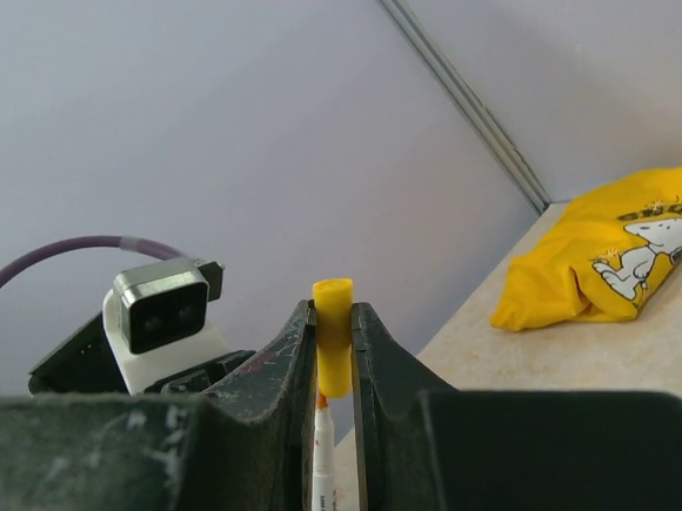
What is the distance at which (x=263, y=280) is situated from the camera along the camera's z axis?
2.669 ft

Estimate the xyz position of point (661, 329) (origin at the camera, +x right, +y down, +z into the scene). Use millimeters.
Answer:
(357, 82, 500)

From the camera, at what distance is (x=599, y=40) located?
0.646 m

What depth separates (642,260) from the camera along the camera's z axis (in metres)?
0.533

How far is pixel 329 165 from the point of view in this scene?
85.2 cm

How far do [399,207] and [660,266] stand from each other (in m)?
0.457

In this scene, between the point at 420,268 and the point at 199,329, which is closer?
the point at 199,329

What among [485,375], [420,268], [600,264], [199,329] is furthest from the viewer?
[420,268]

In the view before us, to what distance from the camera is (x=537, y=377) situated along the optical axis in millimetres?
578

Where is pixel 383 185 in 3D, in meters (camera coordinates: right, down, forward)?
(0.082, -0.135, 0.882)

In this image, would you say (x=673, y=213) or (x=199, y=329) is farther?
(x=673, y=213)

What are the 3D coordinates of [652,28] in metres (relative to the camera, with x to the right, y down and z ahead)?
(0.404, -0.295, 0.583)

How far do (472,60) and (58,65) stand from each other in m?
0.707

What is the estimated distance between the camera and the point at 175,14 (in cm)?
77.7

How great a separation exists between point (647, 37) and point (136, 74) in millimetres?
759

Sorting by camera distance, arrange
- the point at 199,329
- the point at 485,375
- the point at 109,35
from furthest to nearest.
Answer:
1. the point at 109,35
2. the point at 485,375
3. the point at 199,329

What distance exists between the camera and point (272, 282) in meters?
0.818

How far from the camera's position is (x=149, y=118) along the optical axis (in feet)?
2.506

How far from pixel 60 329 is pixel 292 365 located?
764 mm

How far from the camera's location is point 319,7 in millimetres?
850

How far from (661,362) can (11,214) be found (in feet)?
2.912

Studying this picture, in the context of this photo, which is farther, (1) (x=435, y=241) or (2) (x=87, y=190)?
(1) (x=435, y=241)

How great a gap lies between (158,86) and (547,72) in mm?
648
